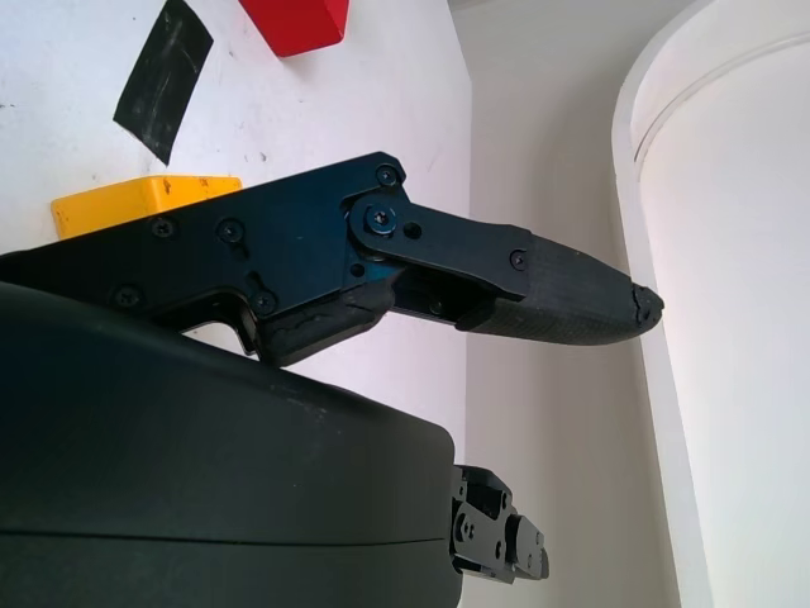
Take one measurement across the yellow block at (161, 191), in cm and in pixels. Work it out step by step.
Real size: about 5.7 cm
Endpoints: (55, 220), (222, 176)
Size in the image = sqrt((222 - 55)^2 + (220 - 176)^2) = 173 px
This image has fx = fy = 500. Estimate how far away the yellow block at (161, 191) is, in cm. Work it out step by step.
Distance = focal length * real size / size in the image = 500 * 5.7 / 173 = 16.5 cm
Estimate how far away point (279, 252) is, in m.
0.082
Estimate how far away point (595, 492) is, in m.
0.886
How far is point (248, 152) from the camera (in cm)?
27.6
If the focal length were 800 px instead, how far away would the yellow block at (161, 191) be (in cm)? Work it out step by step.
Distance = focal length * real size / size in the image = 800 * 5.7 / 173 = 26.4 cm
